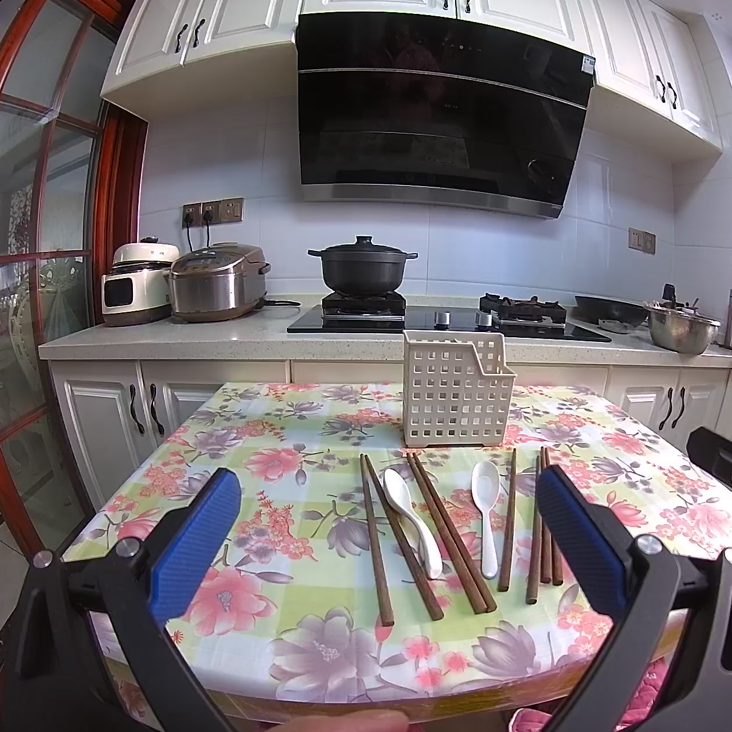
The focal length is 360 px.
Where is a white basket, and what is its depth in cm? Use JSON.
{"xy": [456, 374], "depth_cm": 45.3}
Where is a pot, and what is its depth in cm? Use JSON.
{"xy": [363, 267], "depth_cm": 86.9}
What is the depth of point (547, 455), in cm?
45.6
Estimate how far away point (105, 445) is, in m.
0.758
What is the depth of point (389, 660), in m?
0.187
